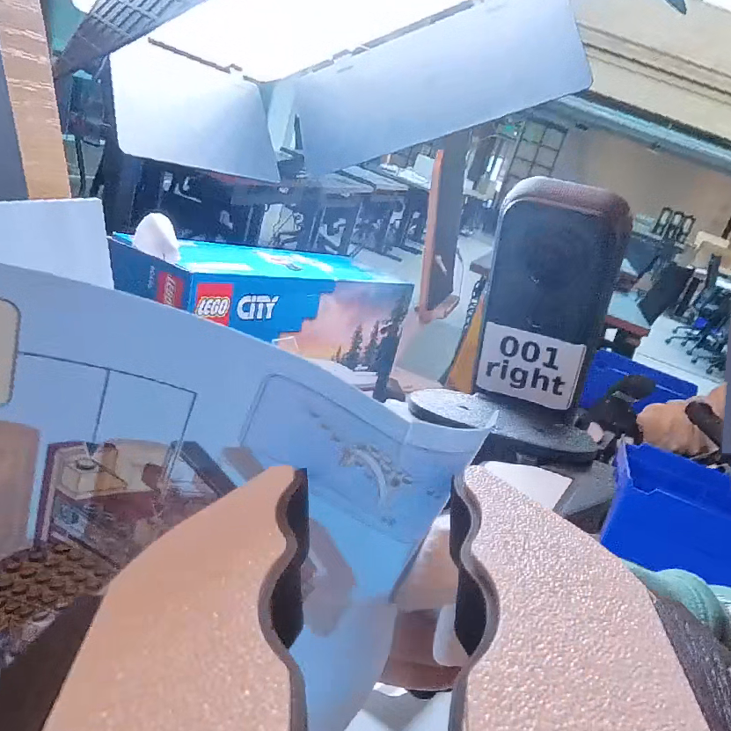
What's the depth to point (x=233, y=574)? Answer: 0.093 m.
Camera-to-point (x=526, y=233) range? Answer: 0.266 m.
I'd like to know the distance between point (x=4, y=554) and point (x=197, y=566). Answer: 0.060 m.
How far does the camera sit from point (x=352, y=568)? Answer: 0.152 m.
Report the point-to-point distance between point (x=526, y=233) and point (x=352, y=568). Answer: 0.156 m.
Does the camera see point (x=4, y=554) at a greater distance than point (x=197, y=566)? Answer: Yes.
